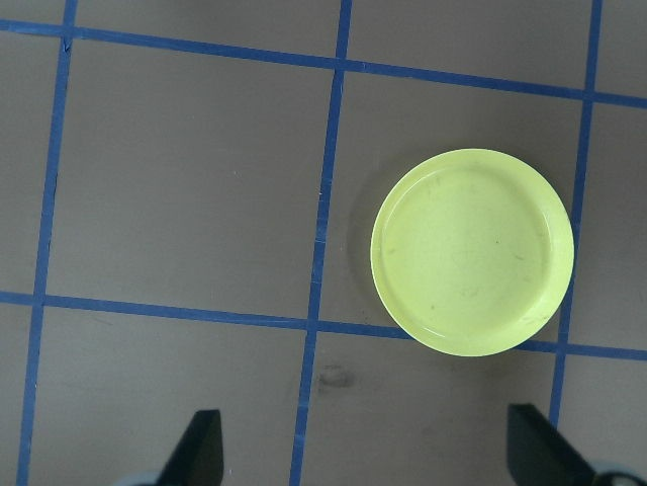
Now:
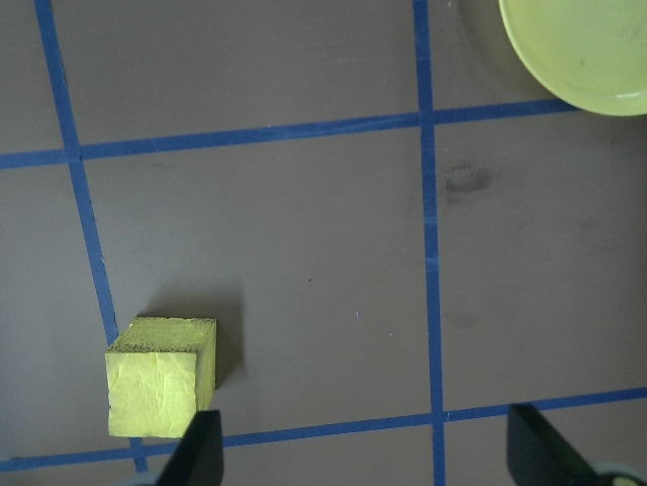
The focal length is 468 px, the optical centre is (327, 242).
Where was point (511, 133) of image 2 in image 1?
[374, 348]
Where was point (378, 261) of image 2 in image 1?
[256, 429]
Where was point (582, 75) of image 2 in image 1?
[431, 317]
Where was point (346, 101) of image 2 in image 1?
[253, 301]
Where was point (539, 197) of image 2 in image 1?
[392, 402]
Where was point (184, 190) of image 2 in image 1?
[115, 343]
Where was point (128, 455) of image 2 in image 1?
out of view
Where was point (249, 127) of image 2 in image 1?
[176, 306]
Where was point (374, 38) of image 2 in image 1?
[282, 262]
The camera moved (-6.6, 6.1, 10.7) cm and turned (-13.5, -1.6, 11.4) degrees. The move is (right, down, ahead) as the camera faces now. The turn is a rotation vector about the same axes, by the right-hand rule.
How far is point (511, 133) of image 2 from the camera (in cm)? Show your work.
Match in image 1: (374, 348)
Lens distortion: small
Corrected for the turn = (374, 348) rotated by (13.5, 1.6, -11.4) degrees = (395, 224)
Shift in x = 395 - 511 = -116 px
Pixels from centre = 395 - 327 = 68 px
Depth = (focal length * move right - pixels from centre * move ahead) / shift = (468 * (-6.6) - 68 * 10.7) / (-116) = (-3088.8 - 727.6) / (-116) = -3816.4 / (-116) = 32.9 cm
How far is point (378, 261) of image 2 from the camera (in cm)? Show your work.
Match in image 1: (256, 429)
Lens distortion: small
Corrected for the turn = (256, 429) rotated by (13.5, 1.6, -11.4) degrees = (299, 319)
Shift in x = 299 - 378 = -79 px
Pixels from centre = 299 - 327 = -28 px
Depth = (focal length * move right - pixels from centre * move ahead) / shift = (468 * (-6.6) - (-28) * 10.7) / (-79) = (-3088.8 - (-299.6)) / (-79) = -2789.2 / (-79) = 35.3 cm
